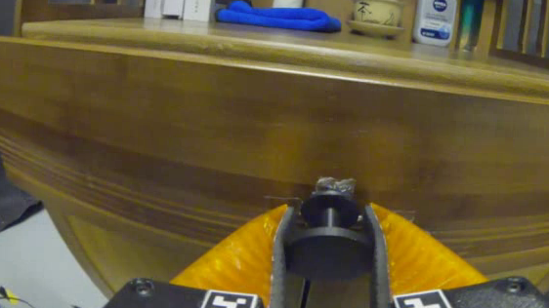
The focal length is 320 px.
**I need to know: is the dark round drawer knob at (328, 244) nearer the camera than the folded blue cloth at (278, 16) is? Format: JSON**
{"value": true}

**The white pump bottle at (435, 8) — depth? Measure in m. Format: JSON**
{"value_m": 0.377}

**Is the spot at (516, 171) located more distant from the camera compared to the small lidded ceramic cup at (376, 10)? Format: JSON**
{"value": false}

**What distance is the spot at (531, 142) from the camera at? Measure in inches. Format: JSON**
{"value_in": 5.5}

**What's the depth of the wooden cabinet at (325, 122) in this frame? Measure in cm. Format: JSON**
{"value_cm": 15.5}

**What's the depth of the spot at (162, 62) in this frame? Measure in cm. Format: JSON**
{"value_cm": 15.6}

